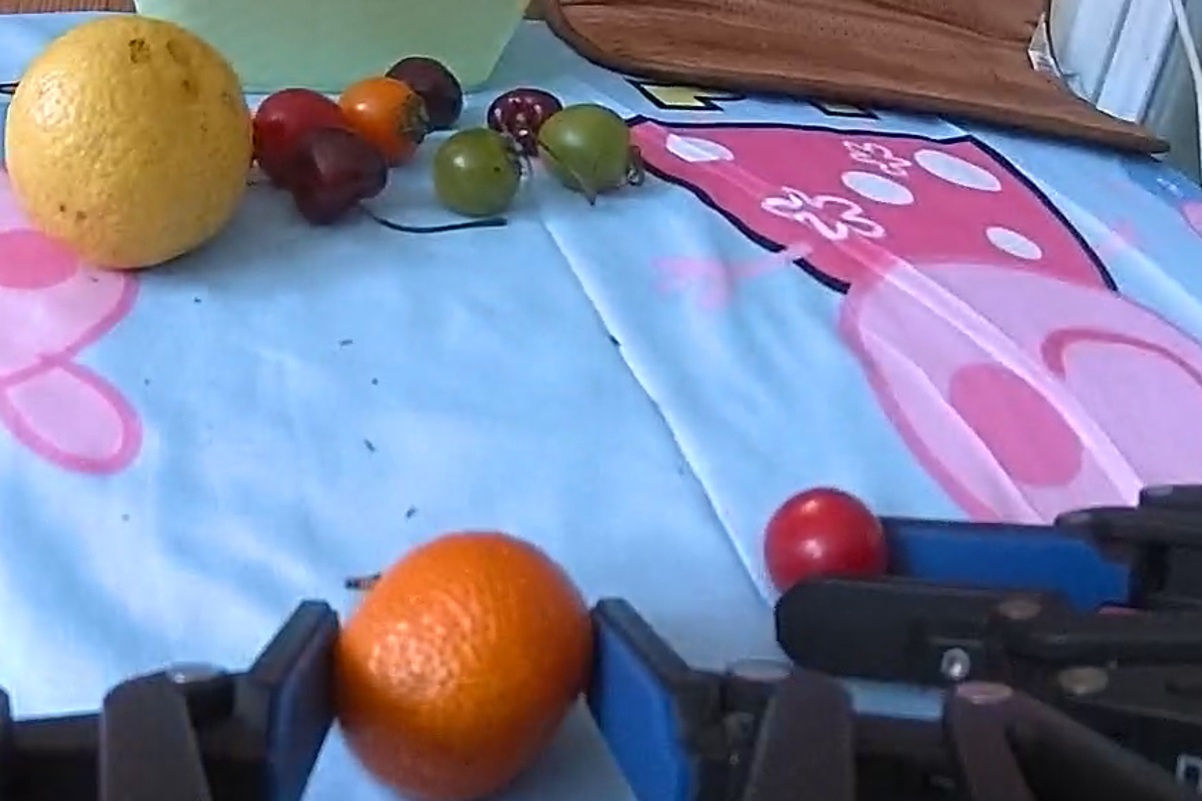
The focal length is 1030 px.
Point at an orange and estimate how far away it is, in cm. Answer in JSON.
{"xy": [463, 664], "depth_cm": 12.9}
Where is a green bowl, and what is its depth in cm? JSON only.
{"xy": [315, 7], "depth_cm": 34.7}
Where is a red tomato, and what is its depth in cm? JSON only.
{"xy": [825, 537], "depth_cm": 17.9}
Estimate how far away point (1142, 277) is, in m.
0.343
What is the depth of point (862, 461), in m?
0.230
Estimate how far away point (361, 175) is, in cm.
28.1
